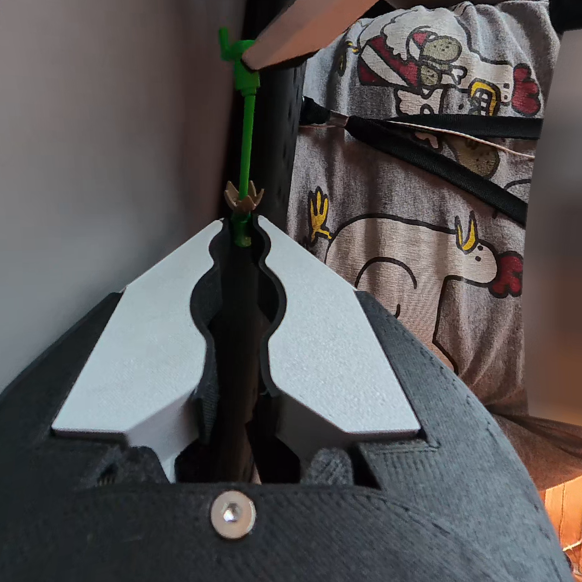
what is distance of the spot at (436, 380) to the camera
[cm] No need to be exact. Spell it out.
eight centimetres
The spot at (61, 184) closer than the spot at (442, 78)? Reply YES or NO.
YES
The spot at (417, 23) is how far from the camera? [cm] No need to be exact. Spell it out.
twenty-eight centimetres
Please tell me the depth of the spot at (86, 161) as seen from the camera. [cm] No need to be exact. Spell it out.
eight centimetres
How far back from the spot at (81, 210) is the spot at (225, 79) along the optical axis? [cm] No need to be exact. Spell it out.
eight centimetres
